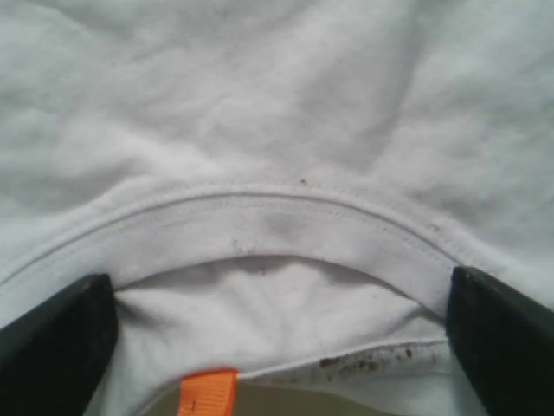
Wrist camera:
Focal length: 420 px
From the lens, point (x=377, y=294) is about 12.7 centimeters away.
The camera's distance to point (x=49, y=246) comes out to 12.4 centimeters.
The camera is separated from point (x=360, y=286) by 12.8 centimeters.
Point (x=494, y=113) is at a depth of 13.5 centimeters.
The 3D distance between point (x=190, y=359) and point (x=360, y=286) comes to 5.3 centimeters.
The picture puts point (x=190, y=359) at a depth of 11.8 centimeters.
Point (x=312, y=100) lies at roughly 13.0 centimeters from the camera.
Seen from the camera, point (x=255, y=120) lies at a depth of 13.1 centimeters.
